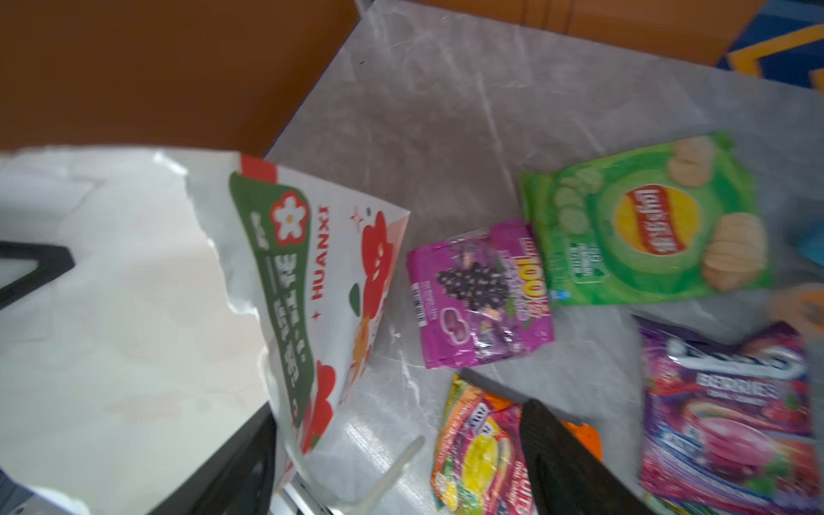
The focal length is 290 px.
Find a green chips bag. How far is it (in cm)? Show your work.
Position in the image: (645, 220)
Endpoints: (631, 151), (658, 301)
Span in the image = √((658 − 631)² + (301 − 151)²) = 152 px
Real span ≈ 17.3 cm
Distance = focal length × real span / span in the image = 290 × 17.3 / 152 = 33.0 cm
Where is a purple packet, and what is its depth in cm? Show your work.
Position in the image: (476, 276)
Endpoints: (415, 309), (544, 281)
Span in the image = √((544 − 415)² + (309 − 281)²) = 132 px
Real span ≈ 14.1 cm
Distance = focal length × real span / span in the image = 290 × 14.1 / 132 = 31.0 cm
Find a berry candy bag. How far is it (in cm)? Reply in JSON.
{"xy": [728, 424], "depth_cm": 26.0}
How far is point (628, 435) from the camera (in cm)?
29.9
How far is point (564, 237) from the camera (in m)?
0.345
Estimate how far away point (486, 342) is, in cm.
30.9
